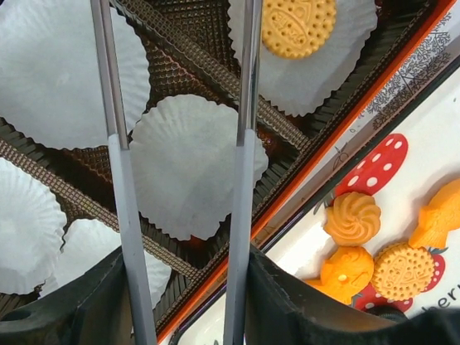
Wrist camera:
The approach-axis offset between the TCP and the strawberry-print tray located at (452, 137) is 0.12 m.
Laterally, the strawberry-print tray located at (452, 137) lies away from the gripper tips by 0.19 m right.
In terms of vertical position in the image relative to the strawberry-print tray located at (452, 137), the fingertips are further down.
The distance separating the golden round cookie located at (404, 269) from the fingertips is 0.21 m.
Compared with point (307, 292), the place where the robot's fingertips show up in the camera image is higher.
